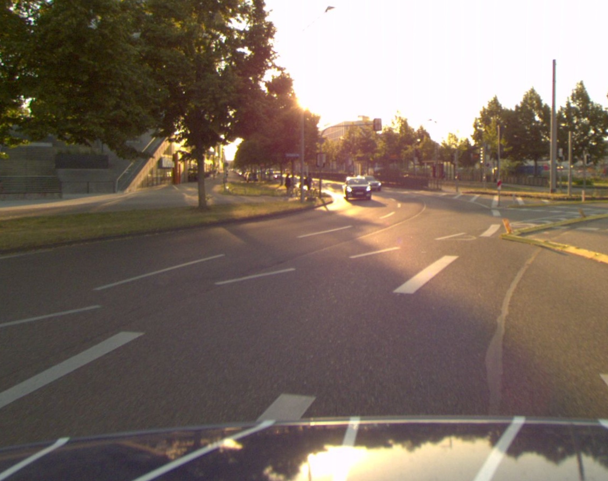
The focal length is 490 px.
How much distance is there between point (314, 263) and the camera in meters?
9.28

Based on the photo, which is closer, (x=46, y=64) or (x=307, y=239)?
(x=307, y=239)

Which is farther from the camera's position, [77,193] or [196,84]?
[77,193]

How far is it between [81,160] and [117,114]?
30988mm

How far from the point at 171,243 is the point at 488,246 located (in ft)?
25.2

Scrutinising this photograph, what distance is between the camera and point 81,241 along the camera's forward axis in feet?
41.5

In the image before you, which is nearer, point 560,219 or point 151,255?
point 151,255

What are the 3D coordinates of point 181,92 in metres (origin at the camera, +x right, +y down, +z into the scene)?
(-4.97, -6.17, 20.20)

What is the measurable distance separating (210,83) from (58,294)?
498 inches

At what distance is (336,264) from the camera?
908cm

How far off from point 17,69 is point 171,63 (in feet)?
16.8

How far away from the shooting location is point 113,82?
14.6 metres

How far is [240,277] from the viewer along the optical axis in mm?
8218

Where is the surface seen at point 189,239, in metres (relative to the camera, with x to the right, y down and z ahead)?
(-2.96, -0.10, 13.52)

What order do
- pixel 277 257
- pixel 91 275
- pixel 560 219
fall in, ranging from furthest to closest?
pixel 560 219 > pixel 277 257 > pixel 91 275

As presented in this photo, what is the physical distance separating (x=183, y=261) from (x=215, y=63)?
12.7 metres

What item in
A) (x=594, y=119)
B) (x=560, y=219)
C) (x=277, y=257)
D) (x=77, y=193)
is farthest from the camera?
(x=594, y=119)

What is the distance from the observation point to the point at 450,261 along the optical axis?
28.8ft

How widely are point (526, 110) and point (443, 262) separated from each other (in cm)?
6148

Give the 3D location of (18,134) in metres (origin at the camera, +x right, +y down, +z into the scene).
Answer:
(-8.16, -3.12, 14.77)

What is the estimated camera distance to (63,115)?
48.9 feet

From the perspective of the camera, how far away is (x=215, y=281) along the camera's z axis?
312 inches

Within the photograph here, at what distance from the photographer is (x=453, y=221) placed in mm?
15927
